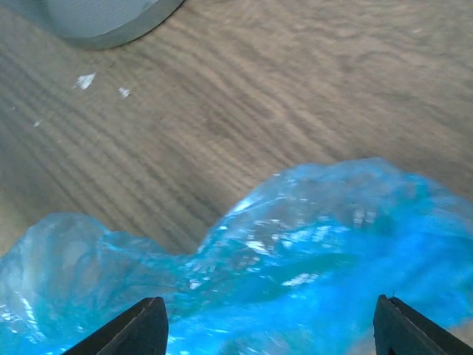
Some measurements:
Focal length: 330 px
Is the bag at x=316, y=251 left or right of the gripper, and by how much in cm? 2.1 centimetres right
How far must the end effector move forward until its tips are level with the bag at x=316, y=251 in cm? 5.1 centimetres
